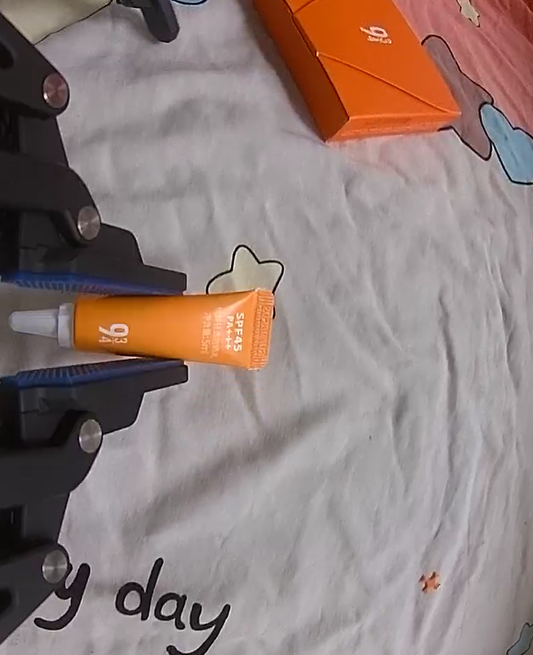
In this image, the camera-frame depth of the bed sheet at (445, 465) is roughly 18 cm.
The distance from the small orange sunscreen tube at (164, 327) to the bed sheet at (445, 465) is 14 cm.
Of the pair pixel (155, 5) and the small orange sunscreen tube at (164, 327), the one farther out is pixel (155, 5).
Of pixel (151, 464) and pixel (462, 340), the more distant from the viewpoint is pixel (462, 340).
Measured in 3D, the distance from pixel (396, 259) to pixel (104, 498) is 15 cm.
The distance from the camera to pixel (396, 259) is 19 cm.
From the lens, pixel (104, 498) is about 13 cm away.
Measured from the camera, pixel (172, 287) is 11 cm away.
